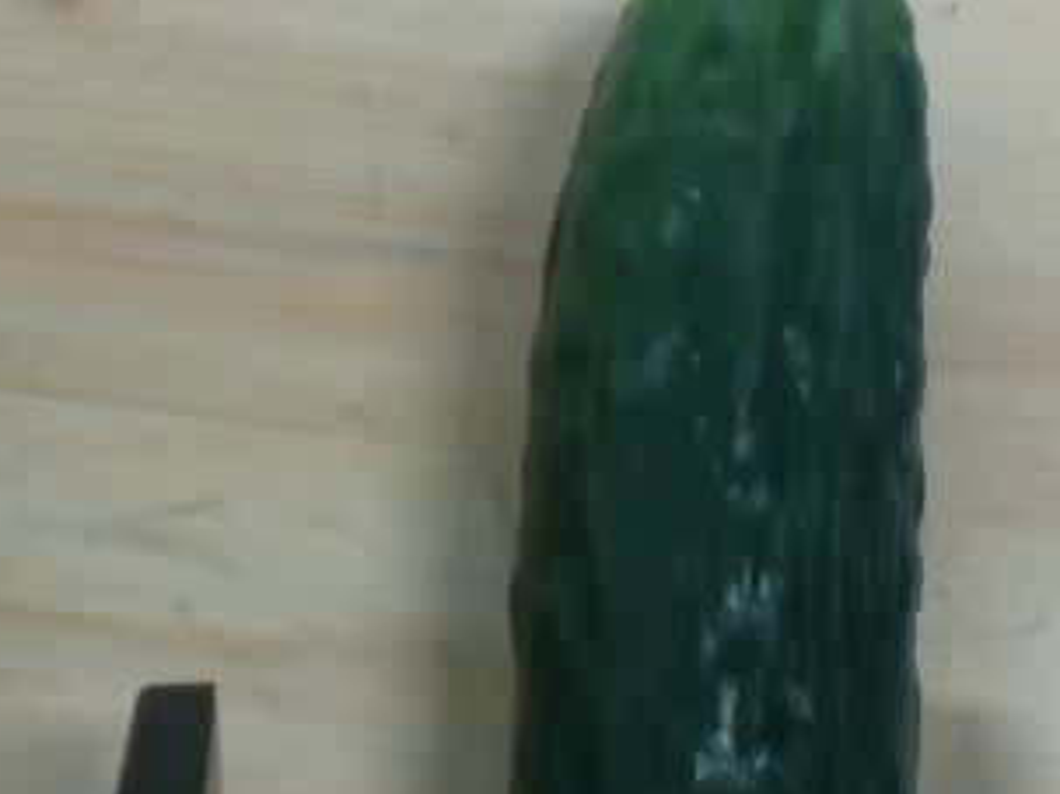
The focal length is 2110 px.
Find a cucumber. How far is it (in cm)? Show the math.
Pixel: (725, 501)
Edge pixels: (524, 474), (923, 472)
Size in the image = √((923 - 524)² + (474 - 472)²) = 399 px
True size ≈ 3.8 cm
Depth = focal length × true size / size in the image = 2110 × 3.8 / 399 = 20.1 cm
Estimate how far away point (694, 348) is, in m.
0.196
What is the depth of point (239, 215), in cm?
24.4
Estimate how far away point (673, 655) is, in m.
0.188
